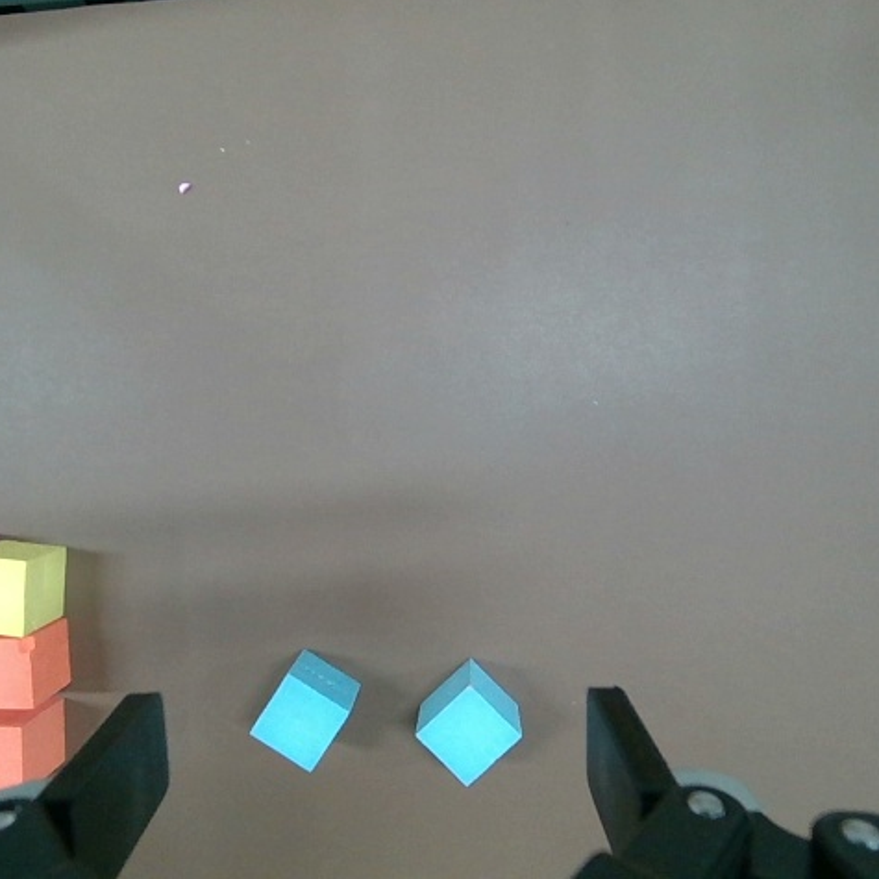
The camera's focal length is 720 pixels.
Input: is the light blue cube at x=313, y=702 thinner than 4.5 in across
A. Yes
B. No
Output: A. Yes
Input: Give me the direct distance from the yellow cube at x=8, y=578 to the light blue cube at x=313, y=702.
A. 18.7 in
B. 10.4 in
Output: B. 10.4 in
